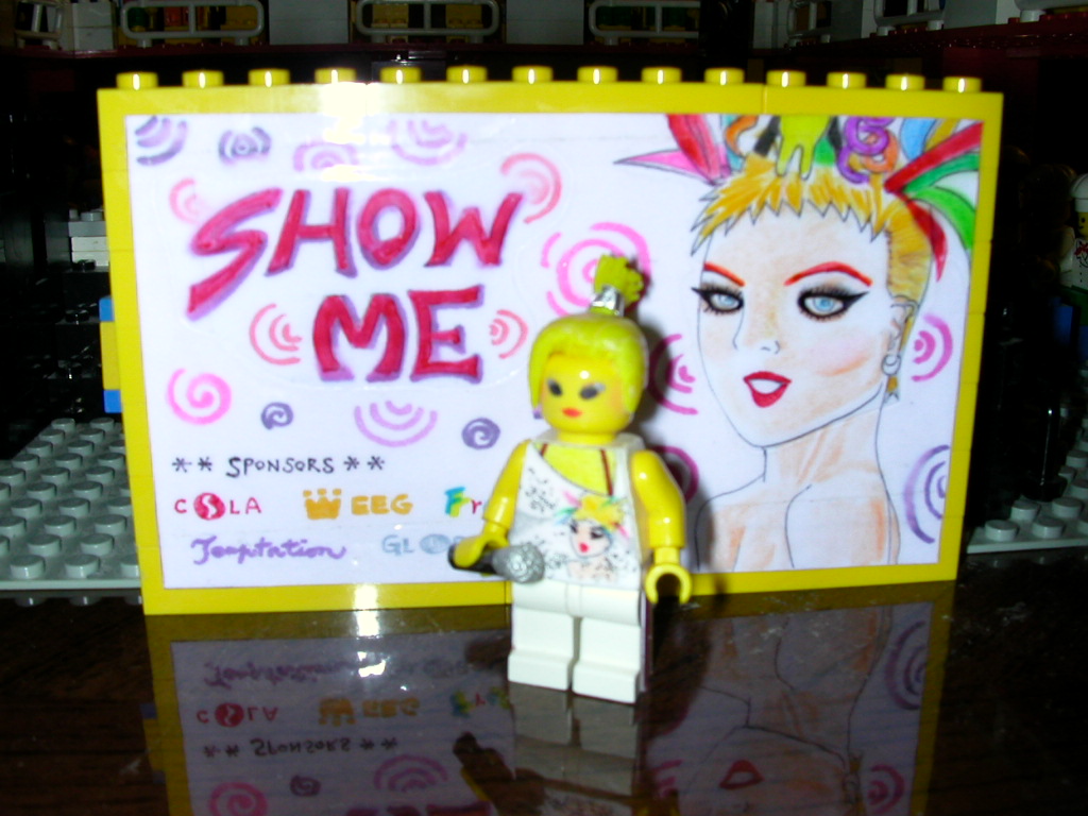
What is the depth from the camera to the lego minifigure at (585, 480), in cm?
13.1
